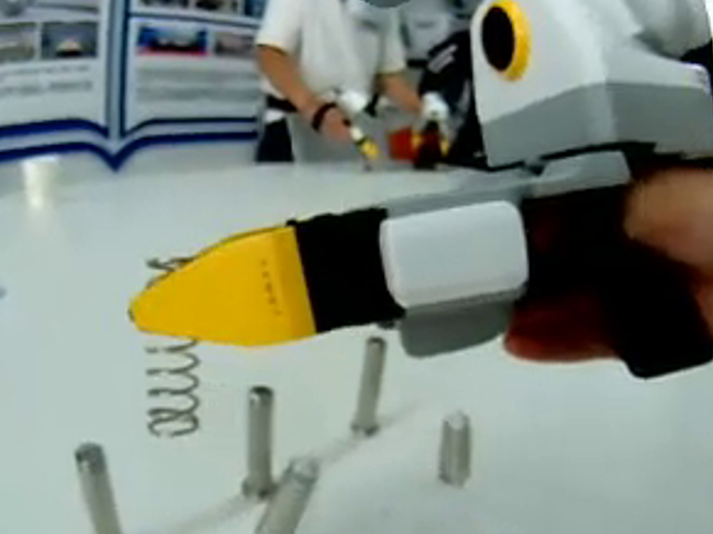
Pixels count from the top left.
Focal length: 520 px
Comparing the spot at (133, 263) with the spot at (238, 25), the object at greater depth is the spot at (238, 25).
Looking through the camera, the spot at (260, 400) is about 0.212 m away.
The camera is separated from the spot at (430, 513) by 0.232 m.
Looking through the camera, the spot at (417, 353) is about 0.135 m away.
